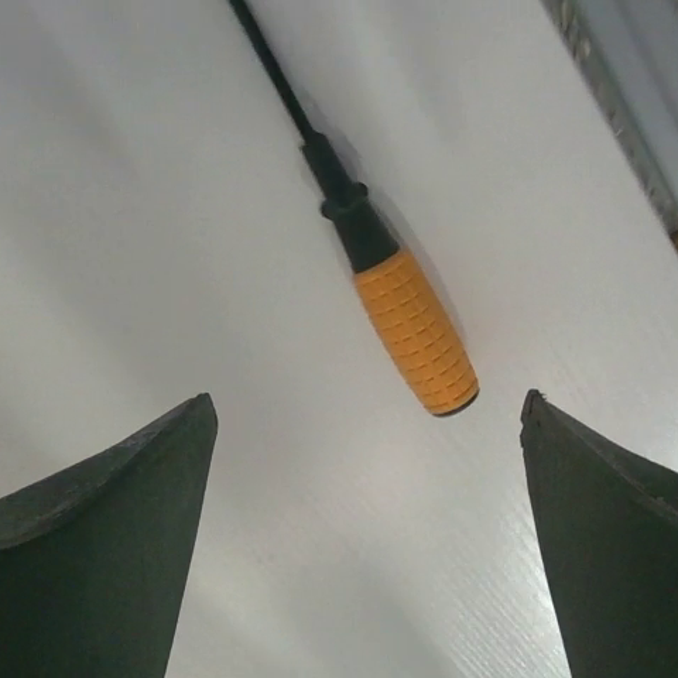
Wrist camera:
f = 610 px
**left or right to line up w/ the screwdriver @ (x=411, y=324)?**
right

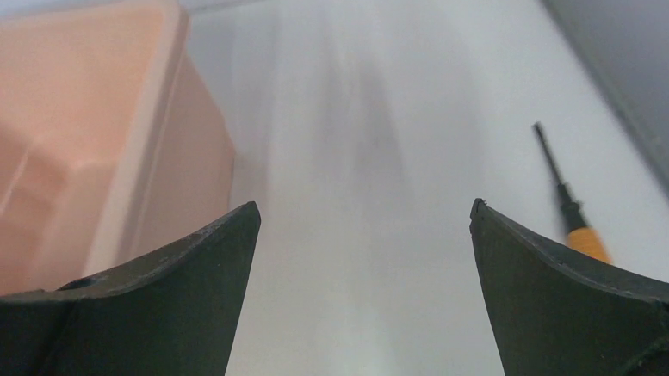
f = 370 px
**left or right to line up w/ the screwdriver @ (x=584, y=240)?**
right

